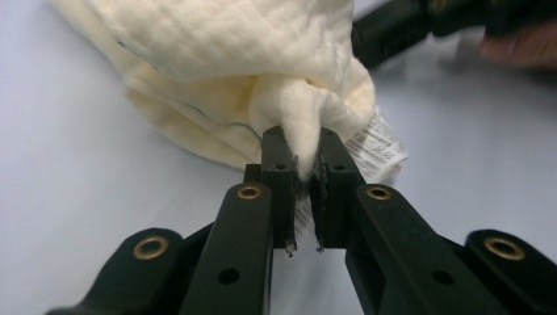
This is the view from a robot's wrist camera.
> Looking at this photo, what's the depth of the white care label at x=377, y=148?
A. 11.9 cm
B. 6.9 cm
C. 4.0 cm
A
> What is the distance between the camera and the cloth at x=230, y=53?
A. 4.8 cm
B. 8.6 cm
B
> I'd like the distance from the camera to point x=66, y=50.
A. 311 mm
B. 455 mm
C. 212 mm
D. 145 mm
D
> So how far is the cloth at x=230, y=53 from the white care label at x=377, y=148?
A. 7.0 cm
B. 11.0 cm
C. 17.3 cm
A
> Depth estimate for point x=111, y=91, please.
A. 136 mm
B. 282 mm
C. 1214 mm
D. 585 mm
A
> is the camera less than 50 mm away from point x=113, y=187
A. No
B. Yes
A
